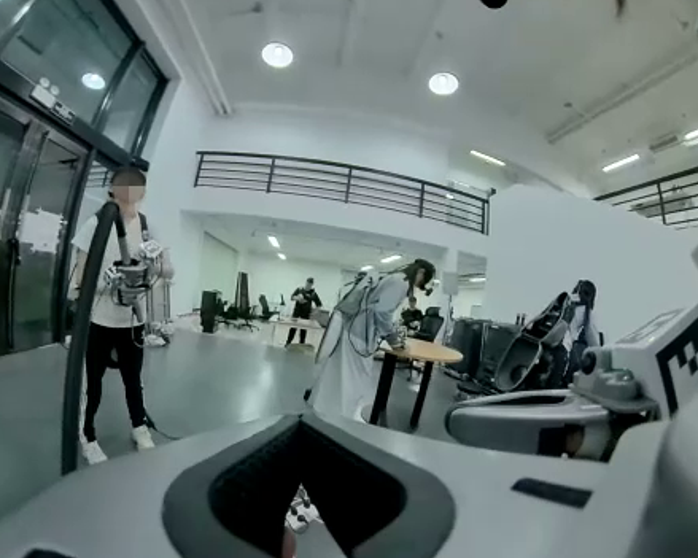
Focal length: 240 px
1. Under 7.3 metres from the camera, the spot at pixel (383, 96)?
Yes.
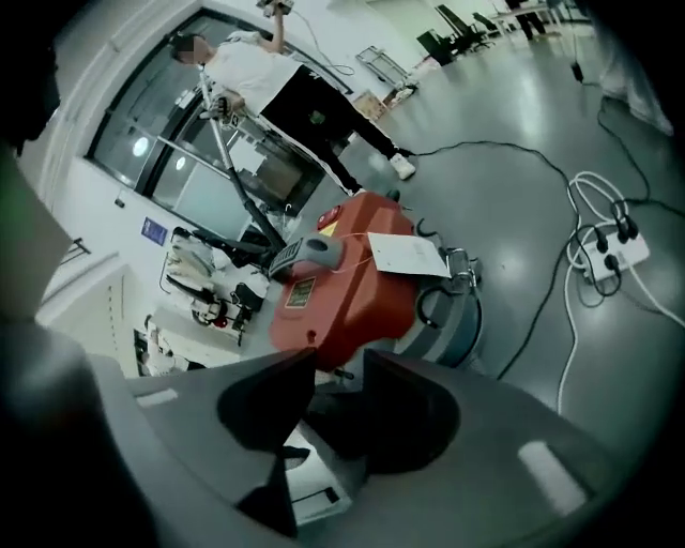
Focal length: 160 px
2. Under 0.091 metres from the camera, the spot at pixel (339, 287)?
No.
